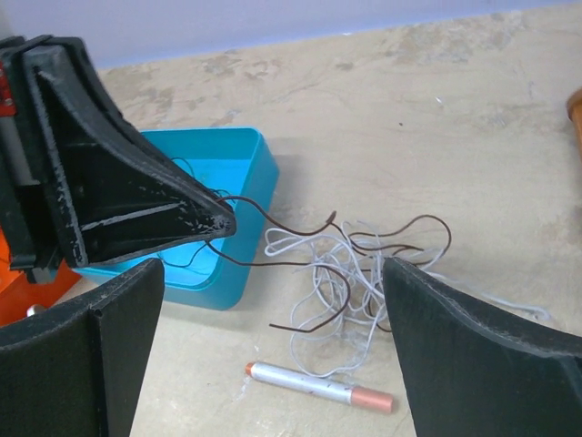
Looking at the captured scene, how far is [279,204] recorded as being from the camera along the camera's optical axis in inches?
16.95

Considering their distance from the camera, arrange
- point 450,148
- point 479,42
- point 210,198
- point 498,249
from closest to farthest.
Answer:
point 210,198 → point 498,249 → point 450,148 → point 479,42

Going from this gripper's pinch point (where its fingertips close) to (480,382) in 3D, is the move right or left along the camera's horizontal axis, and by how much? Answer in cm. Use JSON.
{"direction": "right", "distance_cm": 4.5}

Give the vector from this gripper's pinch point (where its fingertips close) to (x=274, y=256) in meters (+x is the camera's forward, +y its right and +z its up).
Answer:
(0.250, -0.010, -0.020)

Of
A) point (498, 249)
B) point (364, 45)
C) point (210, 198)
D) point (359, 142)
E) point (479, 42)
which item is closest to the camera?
point (210, 198)

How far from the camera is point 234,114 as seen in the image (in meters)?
0.531

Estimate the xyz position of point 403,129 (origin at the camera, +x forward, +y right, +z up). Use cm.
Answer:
(43.7, 12.2, 9.7)

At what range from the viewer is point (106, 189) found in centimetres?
18.4

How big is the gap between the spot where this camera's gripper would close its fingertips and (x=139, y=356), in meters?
0.056

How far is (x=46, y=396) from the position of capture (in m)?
0.071

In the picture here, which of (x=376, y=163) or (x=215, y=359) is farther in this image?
(x=376, y=163)

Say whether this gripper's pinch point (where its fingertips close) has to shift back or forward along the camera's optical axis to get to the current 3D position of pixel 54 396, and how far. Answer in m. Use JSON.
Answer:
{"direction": "back", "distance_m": 0.076}

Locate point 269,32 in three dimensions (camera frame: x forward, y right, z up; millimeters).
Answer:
(587, -32, 276)

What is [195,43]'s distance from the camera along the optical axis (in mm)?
633

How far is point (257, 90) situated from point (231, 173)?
5.68 inches

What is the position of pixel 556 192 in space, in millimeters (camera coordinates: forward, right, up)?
(353, 233, 23)

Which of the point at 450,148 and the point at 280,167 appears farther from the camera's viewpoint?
the point at 280,167

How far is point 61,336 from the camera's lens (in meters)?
0.076

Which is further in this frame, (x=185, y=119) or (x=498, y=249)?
(x=185, y=119)

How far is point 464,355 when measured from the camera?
8.6 cm

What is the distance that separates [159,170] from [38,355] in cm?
13.0

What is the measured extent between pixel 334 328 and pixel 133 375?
0.250m

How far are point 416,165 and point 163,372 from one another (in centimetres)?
32.2

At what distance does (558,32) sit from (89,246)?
52.2 cm

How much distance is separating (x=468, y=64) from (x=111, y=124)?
42.1 cm

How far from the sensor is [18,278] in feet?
1.316

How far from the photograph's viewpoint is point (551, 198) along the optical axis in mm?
351
